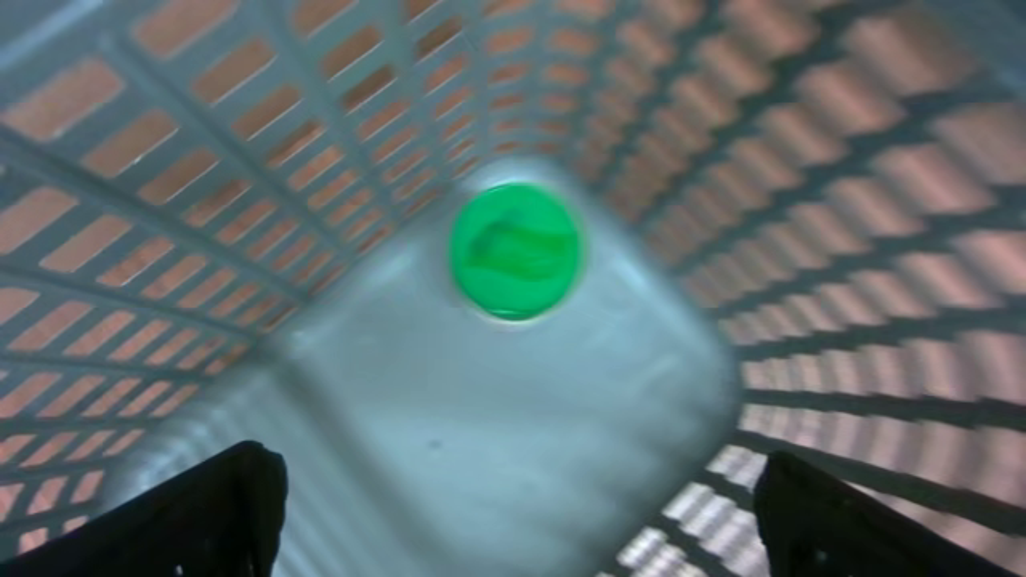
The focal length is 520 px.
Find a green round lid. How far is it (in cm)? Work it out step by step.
Position in the image: (515, 241)
Edge pixels: (478, 195), (551, 305)
Apparent size = sqrt((551 - 478)**2 + (305 - 195)**2) = 132 px
True size ~ 6.6 cm
Distance from the camera = focal length * true size / apparent size = 520 * 6.6 / 132 = 26.0 cm
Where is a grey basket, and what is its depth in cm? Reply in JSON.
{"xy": [241, 135], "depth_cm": 18.5}
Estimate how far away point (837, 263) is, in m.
0.215
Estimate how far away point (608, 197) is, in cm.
32.8
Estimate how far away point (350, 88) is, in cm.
20.3
